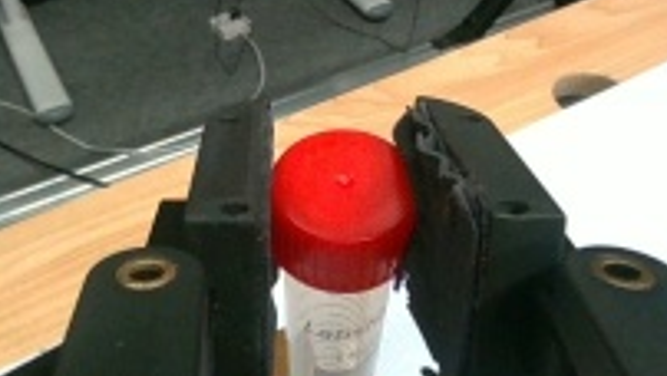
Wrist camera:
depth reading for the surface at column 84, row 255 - 35.6 centimeters
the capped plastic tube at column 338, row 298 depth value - 9.3 centimeters
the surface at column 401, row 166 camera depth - 9.3 centimeters
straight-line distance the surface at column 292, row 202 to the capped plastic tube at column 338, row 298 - 1.4 centimeters
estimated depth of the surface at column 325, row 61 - 148.8 centimeters
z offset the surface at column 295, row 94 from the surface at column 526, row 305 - 132.9 centimeters
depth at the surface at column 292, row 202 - 8.8 centimeters
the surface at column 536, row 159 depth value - 38.8 centimeters
